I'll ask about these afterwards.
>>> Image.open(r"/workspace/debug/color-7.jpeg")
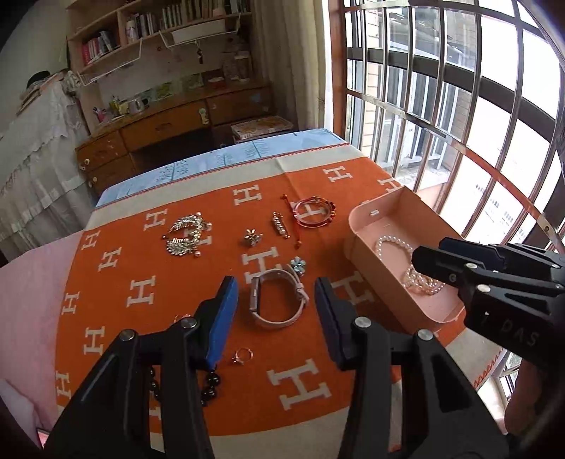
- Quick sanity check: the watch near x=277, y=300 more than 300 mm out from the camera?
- no
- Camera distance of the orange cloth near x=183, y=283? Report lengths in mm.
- around 254 mm
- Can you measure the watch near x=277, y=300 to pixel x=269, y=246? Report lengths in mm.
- around 79 mm
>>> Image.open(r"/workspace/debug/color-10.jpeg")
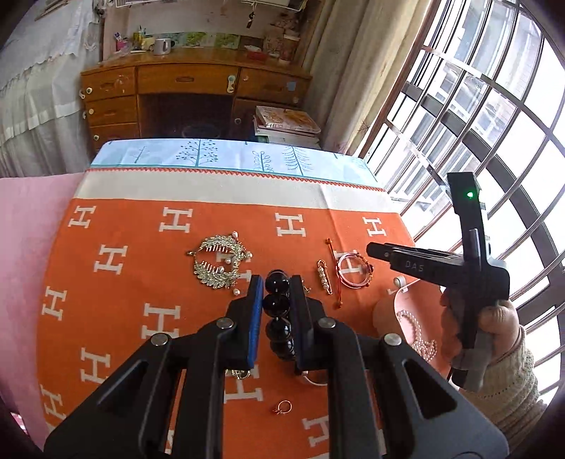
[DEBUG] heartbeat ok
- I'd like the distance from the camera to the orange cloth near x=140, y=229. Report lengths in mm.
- around 267 mm
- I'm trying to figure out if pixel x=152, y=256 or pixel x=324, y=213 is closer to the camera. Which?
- pixel x=152, y=256
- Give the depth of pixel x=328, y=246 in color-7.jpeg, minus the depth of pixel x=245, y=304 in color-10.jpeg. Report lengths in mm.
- 187 mm
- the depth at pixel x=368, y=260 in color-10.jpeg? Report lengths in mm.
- around 334 mm
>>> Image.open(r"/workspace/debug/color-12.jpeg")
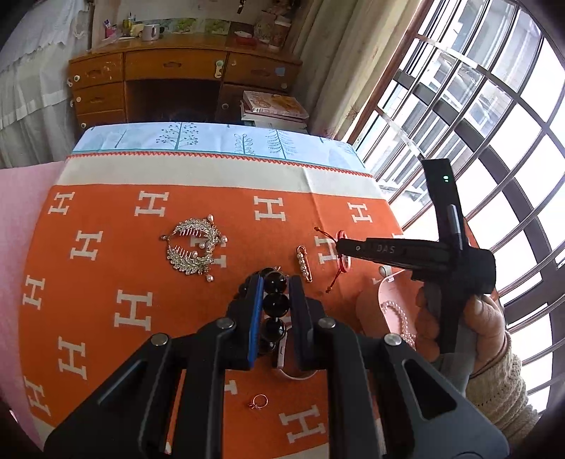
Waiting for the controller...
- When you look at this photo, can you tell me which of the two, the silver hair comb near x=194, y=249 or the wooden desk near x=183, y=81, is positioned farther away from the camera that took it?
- the wooden desk
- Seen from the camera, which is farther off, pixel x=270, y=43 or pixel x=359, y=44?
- pixel x=270, y=43
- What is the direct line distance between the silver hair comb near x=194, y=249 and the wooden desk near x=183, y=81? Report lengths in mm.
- around 962 mm
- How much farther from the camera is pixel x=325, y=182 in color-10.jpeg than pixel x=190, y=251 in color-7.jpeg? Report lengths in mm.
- 146 mm
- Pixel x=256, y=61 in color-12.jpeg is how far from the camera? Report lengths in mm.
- around 785 mm
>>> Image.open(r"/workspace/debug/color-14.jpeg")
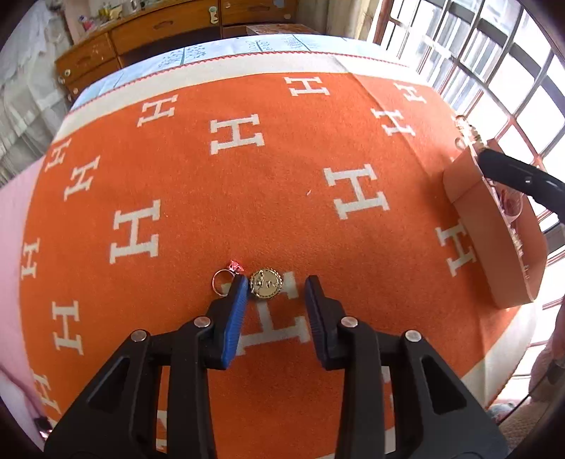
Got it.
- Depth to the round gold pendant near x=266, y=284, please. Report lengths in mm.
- around 125 mm
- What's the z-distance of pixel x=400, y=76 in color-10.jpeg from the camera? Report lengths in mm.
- around 620 mm
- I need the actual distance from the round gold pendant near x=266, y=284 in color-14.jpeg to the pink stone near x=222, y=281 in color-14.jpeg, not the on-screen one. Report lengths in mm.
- around 28 mm
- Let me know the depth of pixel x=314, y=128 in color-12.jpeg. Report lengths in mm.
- around 753 mm
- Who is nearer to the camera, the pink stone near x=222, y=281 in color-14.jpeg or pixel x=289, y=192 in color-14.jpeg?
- the pink stone near x=222, y=281 in color-14.jpeg
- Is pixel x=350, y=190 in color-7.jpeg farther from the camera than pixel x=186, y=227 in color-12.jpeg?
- yes
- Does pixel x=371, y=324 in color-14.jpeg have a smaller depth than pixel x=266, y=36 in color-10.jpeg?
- yes
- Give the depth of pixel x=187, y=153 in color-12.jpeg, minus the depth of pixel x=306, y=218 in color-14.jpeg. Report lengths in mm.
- 197 mm
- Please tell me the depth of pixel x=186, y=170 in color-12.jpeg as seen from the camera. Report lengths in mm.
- around 321 mm
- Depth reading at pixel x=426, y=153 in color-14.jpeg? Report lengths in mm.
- around 186 mm
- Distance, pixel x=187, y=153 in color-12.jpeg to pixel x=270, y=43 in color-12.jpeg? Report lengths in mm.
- around 1010 mm
